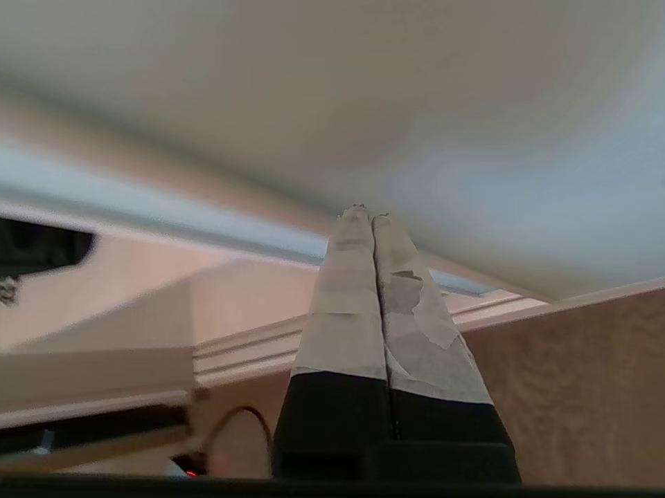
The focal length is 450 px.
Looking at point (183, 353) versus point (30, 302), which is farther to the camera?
point (183, 353)

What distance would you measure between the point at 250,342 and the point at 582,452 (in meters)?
0.72

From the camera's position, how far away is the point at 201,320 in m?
1.18

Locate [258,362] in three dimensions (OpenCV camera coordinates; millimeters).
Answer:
(-179, 273, 1075)

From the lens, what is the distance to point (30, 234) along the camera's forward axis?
0.62 meters

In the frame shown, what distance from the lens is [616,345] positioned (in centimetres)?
76.7

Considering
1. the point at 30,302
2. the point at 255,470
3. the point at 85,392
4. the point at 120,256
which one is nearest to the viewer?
the point at 120,256

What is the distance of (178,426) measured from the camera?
3.988 feet

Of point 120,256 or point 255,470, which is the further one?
point 255,470

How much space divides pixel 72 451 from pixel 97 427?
12.1 cm

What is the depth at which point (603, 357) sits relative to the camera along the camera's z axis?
2.542ft

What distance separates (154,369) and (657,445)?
3.367 feet

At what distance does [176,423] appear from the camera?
1.23 meters

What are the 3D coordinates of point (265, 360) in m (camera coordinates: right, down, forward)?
(-0.159, 0.265, 1.062)

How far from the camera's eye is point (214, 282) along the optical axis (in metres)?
1.18

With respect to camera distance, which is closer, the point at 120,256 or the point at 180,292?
the point at 120,256

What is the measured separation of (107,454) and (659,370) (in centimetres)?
114.5

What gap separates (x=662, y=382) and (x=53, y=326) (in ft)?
3.29

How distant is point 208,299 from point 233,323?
4.40 inches

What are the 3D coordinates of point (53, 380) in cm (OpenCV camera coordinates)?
(-56.1, 26.4, 88.4)

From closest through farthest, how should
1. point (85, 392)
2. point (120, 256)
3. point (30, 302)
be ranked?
1. point (120, 256)
2. point (30, 302)
3. point (85, 392)

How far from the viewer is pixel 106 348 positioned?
97.8 centimetres

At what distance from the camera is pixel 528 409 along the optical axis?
2.696ft
